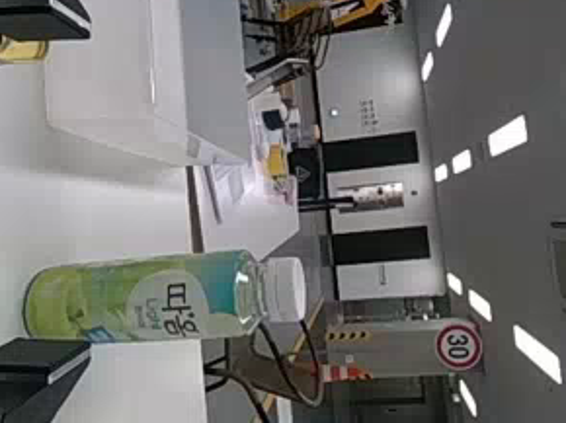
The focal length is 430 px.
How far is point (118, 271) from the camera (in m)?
0.270
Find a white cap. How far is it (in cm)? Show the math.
Pixel: (285, 285)
Opposite edges: (284, 258), (284, 320)
Size in the image = 320 − 258 = 62 px
Actual size ≈ 3.7 cm
Distance = focal length × actual size / size in the image = 430 × 3.7 / 62 = 25.7 cm
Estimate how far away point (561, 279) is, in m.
3.732
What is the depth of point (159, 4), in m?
0.533
